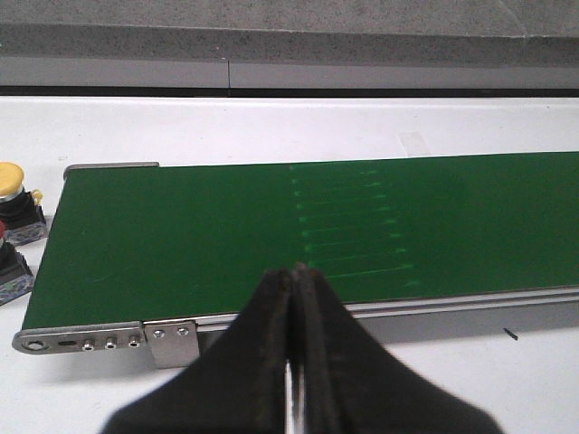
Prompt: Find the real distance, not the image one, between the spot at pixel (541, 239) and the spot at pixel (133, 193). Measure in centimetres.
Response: 34.0 cm.

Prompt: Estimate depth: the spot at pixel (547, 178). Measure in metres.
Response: 0.421 m.

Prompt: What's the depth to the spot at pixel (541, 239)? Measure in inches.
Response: 14.5 in.

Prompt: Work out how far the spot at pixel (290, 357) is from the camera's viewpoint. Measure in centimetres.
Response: 10.3 cm.

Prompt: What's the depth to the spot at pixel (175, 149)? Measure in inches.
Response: 20.2 in.

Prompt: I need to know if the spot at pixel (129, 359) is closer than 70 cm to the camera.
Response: Yes.

